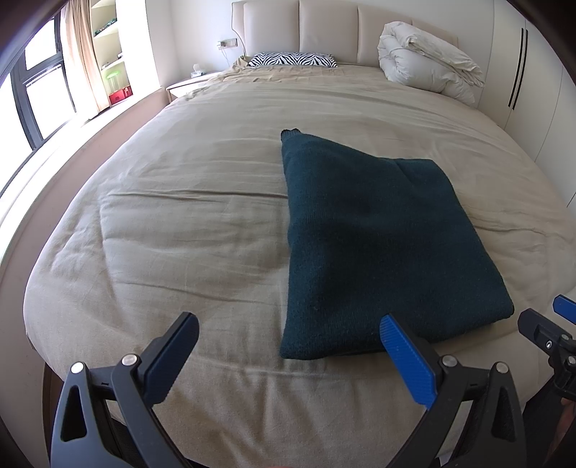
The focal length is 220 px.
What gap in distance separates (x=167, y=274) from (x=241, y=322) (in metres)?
0.098

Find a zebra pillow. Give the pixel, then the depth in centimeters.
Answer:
[292, 59], 105.6 centimeters

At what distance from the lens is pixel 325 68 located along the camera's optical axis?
99.9 cm

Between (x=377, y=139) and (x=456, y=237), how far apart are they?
0.889 ft

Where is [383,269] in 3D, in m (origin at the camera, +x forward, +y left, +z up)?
(0.175, -0.083, -0.018)

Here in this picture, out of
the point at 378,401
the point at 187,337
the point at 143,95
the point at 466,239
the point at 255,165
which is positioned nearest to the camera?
the point at 187,337

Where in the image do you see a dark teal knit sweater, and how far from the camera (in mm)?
[378, 248], 184 mm

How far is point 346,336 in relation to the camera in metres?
0.144

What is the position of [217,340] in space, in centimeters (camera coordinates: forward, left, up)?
(17.2, 6.0, -8.0)

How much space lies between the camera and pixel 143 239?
238mm

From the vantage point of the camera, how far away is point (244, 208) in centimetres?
25.7

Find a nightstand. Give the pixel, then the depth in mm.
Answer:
[191, 84], 1235 mm

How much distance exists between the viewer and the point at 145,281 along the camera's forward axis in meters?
0.204

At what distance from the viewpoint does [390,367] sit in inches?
6.07

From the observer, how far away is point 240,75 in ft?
2.772

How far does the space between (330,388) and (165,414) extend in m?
0.146

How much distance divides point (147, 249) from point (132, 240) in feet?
0.124

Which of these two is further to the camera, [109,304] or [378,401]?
[109,304]

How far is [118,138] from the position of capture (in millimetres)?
956

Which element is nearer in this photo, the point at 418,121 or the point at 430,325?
the point at 430,325

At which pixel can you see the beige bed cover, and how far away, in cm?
[180, 223], 24.9 cm

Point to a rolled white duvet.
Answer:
[426,62]
